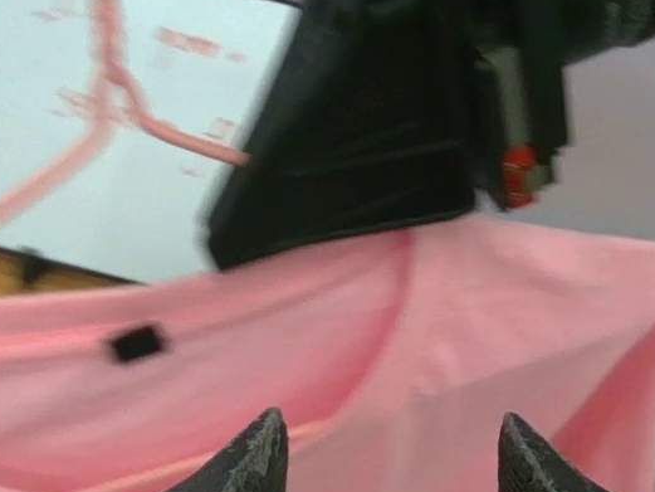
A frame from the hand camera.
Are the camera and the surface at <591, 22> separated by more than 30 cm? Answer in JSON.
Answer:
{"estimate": false}
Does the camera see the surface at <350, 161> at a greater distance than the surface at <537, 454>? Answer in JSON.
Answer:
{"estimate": true}
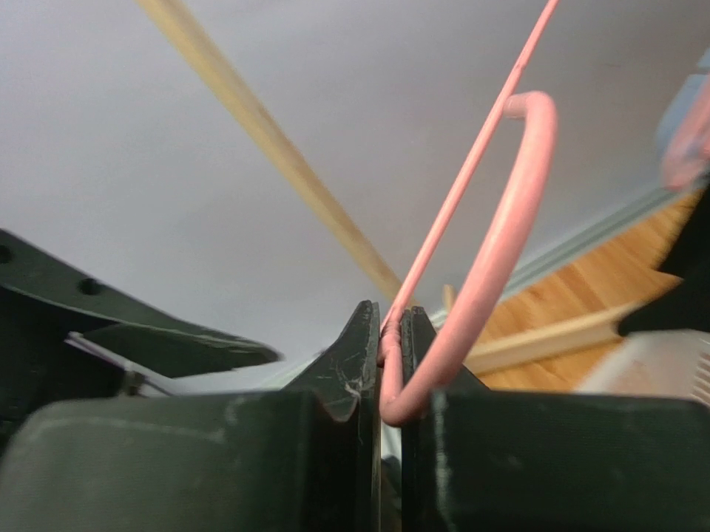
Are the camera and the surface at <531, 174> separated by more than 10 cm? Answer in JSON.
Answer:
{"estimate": false}
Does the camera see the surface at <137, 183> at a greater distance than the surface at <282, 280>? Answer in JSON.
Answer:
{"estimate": false}
